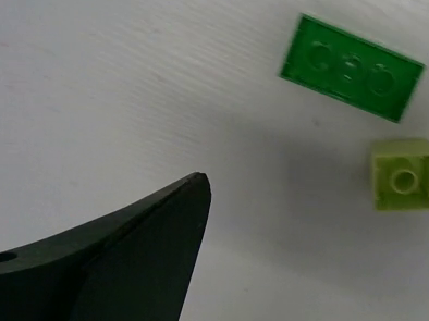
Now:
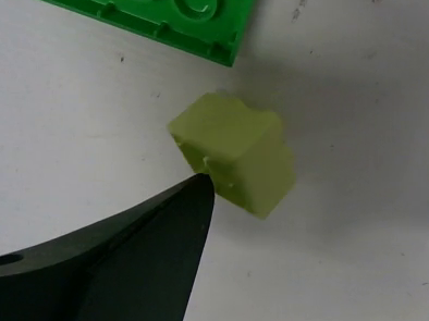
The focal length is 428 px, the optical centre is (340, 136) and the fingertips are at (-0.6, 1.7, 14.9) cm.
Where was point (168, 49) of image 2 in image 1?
[360, 112]
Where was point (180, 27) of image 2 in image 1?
[366, 100]
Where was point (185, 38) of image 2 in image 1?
[369, 106]
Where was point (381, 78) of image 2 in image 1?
out of view
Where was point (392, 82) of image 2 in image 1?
out of view
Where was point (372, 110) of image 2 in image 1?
out of view
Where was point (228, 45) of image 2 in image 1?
[394, 109]
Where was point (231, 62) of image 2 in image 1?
[397, 120]
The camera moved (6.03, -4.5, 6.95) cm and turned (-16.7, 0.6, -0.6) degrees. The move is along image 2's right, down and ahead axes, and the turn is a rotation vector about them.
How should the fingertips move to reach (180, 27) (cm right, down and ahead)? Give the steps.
In image 1: (366, 100)
Lens distortion: small
Without the rotation = (366, 100) rotated by (16.7, -0.6, 0.6) degrees = (364, -32)
Shift in x = 364 - 180 = 184 px
Pixels from centre = 364 - 340 = 24 px
Depth = (focal length × move right - pixels from centre × move ahead) / shift = (428 × 6.03 - 24 × 6.95) / 184 = (2580.84 - 166.8) / 184 = 2414.04 / 184 = 13.1 cm
Right of the camera = (x - centre x) × depth / focal length = (180 - 340) × 13.1 / 428 = -4.9 cm
Down from the camera = (y - centre y) × depth / focal length = (27 - 136) × 13.1 / 428 = -3.3 cm
Offset = (right, down, depth) - fingertips = (-4.9, -3.3, 13.1) - (-0.6, 1.7, 14.9) = (-4.3, -5.0, -1.8) cm
Would the fingertips close on that exact spot? no
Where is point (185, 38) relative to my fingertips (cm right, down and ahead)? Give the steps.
In image 1: (369, 106)
Lens distortion: small
Without the rotation = (369, 106) rotated by (16.7, -0.6, 0.6) degrees = (367, -25)
Shift in x = 367 - 185 = 182 px
Pixels from centre = 367 - 340 = 27 px
Depth = (focal length × move right - pixels from centre × move ahead) / shift = (428 × 6.03 - 27 × 6.95) / 182 = (2580.84 - 187.65) / 182 = 2393.19 / 182 = 13.1 cm
Right of the camera = (x - centre x) × depth / focal length = (185 - 340) × 13.1 / 428 = -4.7 cm
Down from the camera = (y - centre y) × depth / focal length = (38 - 136) × 13.1 / 428 = -3.0 cm
Offset = (right, down, depth) - fingertips = (-4.7, -3.0, 13.1) - (-0.6, 1.7, 14.9) = (-4.1, -4.7, -1.8) cm
Would the fingertips close on that exact spot? no
